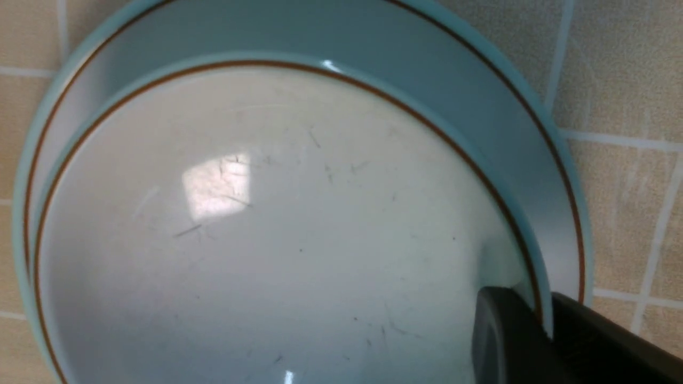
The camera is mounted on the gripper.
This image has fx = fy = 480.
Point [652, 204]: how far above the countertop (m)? 0.000 metres
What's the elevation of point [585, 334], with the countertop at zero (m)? 0.060 metres
